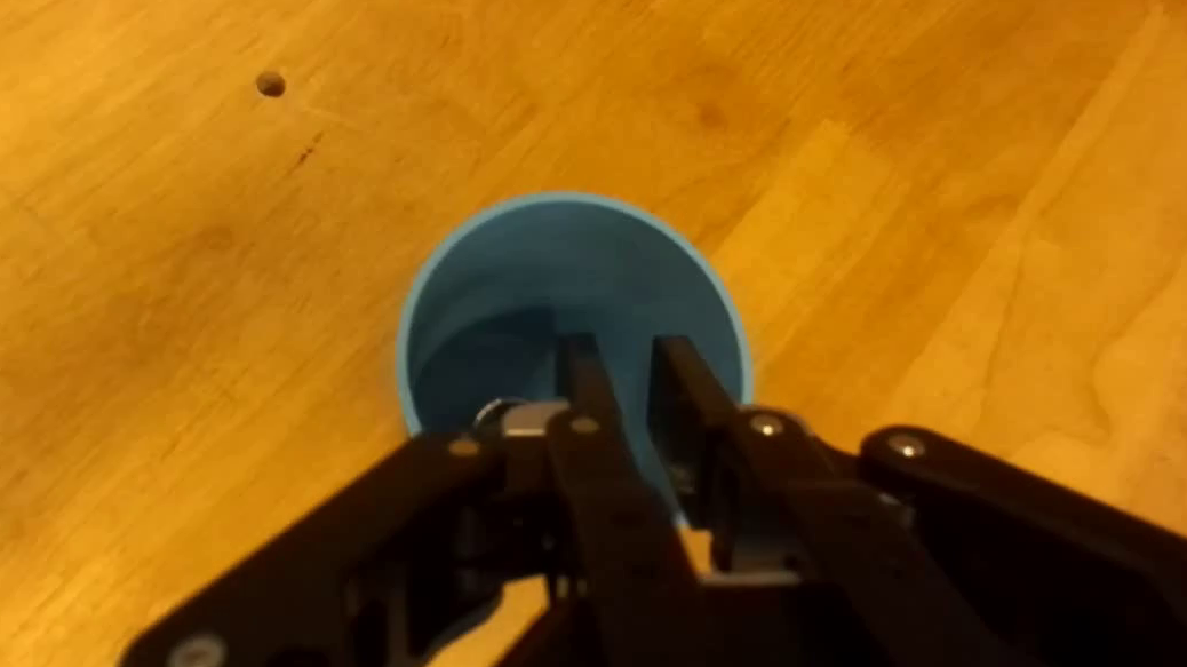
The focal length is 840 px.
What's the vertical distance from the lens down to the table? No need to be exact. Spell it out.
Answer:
twenty-four centimetres
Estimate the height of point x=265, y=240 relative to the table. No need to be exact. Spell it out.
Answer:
zero centimetres
